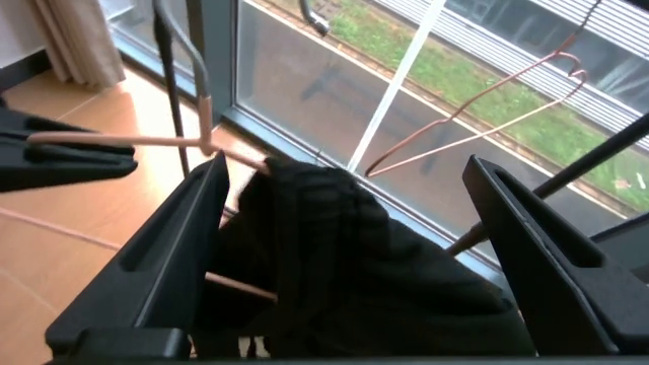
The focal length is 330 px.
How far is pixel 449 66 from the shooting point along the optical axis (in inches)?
41.09

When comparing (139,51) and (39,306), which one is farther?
(139,51)

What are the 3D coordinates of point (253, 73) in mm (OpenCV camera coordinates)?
(-315, -464, 1416)

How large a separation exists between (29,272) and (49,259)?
0.192 feet

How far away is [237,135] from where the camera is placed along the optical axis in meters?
1.491

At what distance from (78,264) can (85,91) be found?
770 millimetres

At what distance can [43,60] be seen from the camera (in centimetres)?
134.8

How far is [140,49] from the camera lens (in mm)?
1507

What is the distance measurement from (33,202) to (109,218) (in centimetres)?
25.4

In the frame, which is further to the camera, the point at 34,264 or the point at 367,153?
the point at 367,153

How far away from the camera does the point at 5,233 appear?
1053mm

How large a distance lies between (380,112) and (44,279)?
1271mm

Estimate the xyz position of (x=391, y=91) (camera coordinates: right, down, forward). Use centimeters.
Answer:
(24.1, -32.3, 119.2)

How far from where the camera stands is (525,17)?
87.9cm

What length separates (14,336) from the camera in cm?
94.3

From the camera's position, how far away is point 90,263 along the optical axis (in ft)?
3.506

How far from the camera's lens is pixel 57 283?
3.340ft

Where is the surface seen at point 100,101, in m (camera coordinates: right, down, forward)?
(-0.964, -0.336, 1.383)

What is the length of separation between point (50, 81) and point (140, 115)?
40.4 cm

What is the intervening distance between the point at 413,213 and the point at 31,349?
4.700 feet
